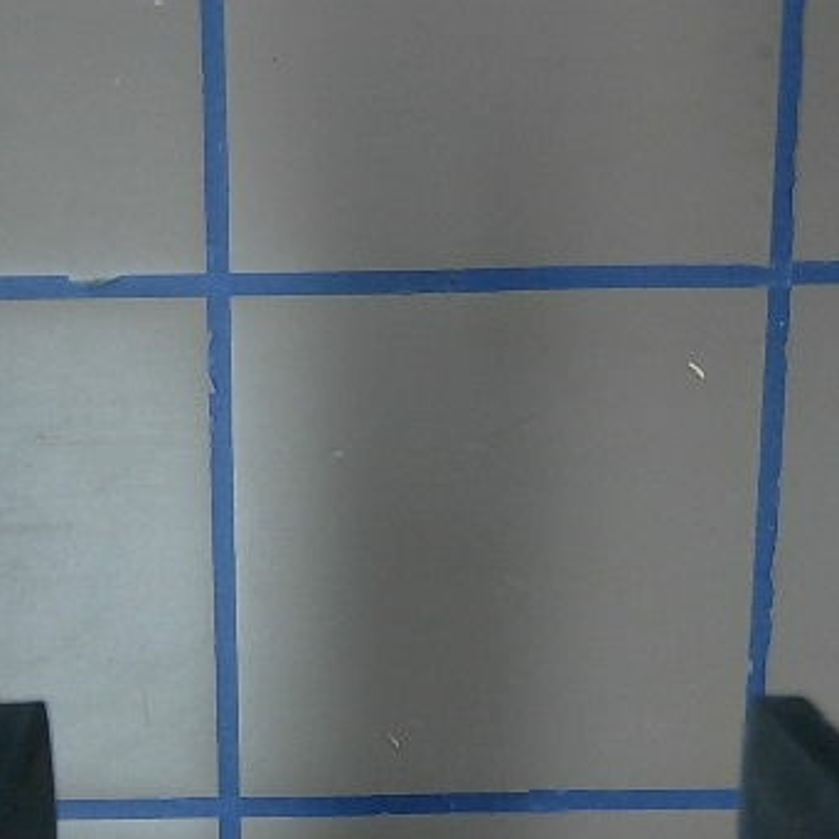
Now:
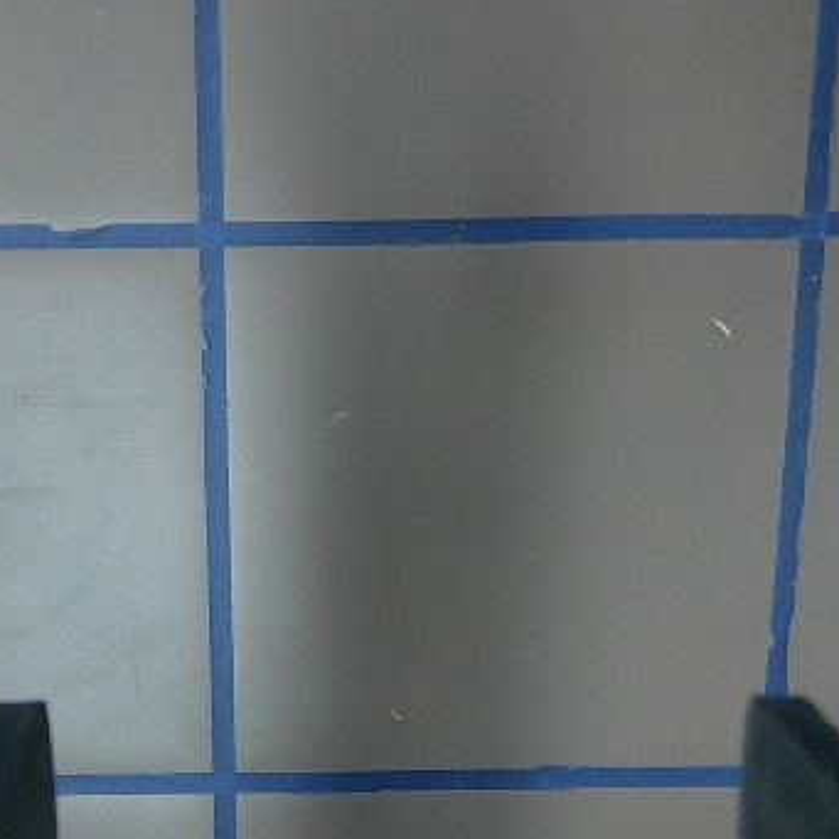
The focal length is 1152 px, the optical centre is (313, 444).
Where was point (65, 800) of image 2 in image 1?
[75, 824]
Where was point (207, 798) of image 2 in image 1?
[213, 822]
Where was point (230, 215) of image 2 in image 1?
[234, 267]
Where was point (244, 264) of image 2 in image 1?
[248, 312]
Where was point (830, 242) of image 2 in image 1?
[796, 290]
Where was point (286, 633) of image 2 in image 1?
[289, 662]
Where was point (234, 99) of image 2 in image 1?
[240, 160]
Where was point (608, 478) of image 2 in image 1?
[593, 512]
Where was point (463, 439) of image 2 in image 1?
[455, 475]
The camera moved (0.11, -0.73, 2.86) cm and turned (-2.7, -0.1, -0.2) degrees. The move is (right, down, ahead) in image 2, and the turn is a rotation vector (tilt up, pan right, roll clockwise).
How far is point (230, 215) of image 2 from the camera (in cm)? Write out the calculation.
Same point in image 1: (234, 267)
Lens distortion: small
Corrected for the turn = (234, 267) rotated by (2.7, 0.1, 0.2) degrees = (236, 211)
Shift in x = 236 - 230 = 6 px, too small to triangulate
Estimated depth ≈ 45.3 cm
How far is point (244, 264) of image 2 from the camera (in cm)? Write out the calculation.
Same point in image 1: (248, 312)
Lens distortion: small
Corrected for the turn = (248, 312) rotated by (2.7, 0.1, 0.2) degrees = (250, 256)
Shift in y = 256 - 264 = -8 px, too small to triangulate
Estimated depth ≈ 45.7 cm
